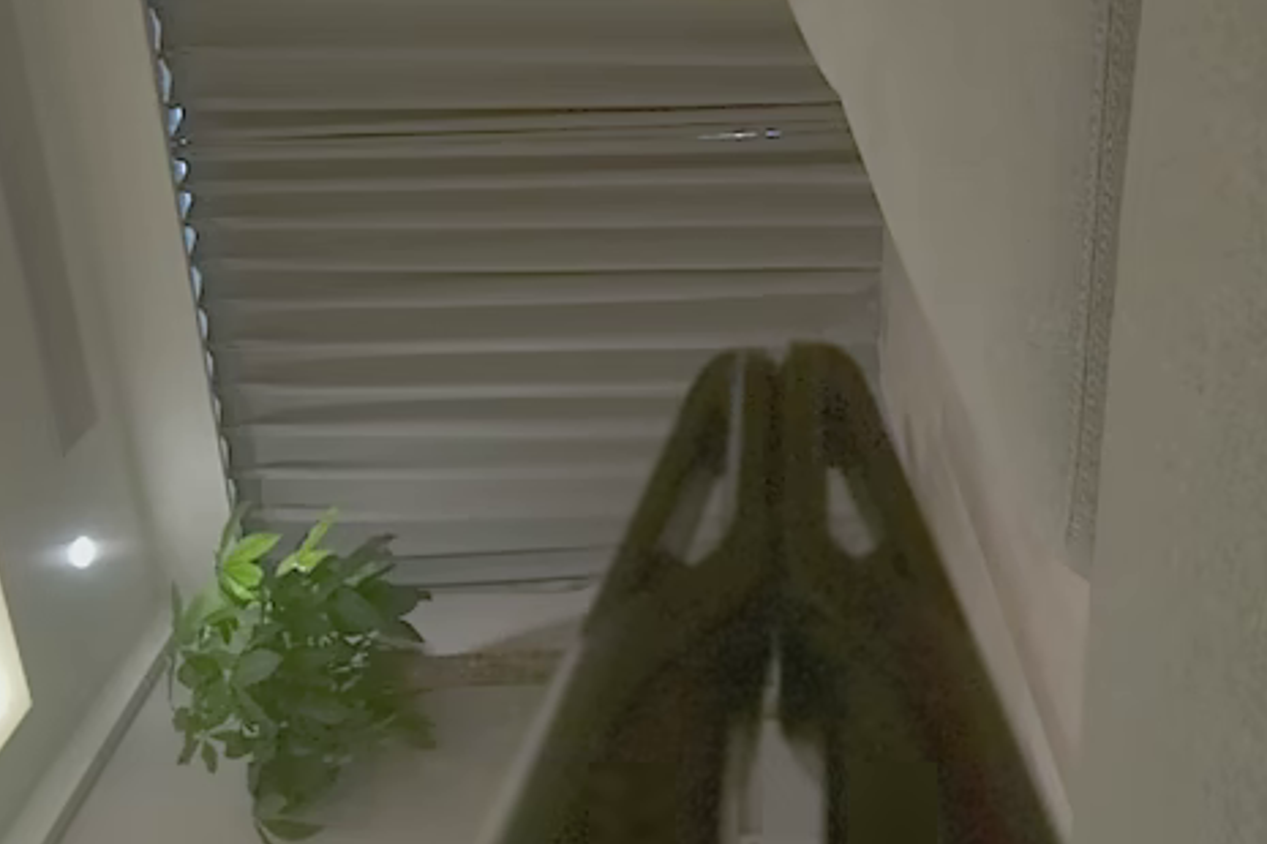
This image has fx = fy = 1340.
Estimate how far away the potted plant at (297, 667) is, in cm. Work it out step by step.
True size ≈ 76.4 cm
Opposite edges: (286, 533), (311, 834)
Size in pixels = sqrt((311 - 286)^2 + (834 - 533)^2) = 302 px
Depth = focal length * true size / size in pixels = 1340 * 76.4 / 302 = 339.0 cm
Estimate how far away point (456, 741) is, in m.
3.579
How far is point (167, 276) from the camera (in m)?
3.759
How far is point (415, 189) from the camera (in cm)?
375.4
